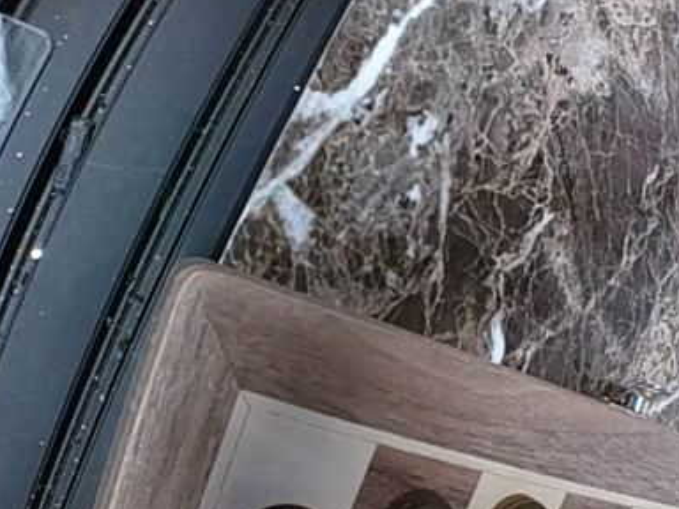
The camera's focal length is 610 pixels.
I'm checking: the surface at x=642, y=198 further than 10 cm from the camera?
yes

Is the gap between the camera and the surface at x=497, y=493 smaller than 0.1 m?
no

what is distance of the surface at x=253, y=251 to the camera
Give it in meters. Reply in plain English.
The camera is separated from the surface at x=253, y=251 by 0.145 m.

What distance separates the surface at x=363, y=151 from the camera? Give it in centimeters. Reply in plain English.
From where the picture was taken, the surface at x=363, y=151 is about 15.3 cm away.

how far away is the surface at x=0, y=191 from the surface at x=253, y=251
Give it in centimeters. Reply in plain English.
As the crow flies, the surface at x=253, y=251 to the surface at x=0, y=191 is 6.3 cm.

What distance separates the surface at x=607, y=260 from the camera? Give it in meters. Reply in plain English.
From where the picture was taken, the surface at x=607, y=260 is about 0.179 m away.

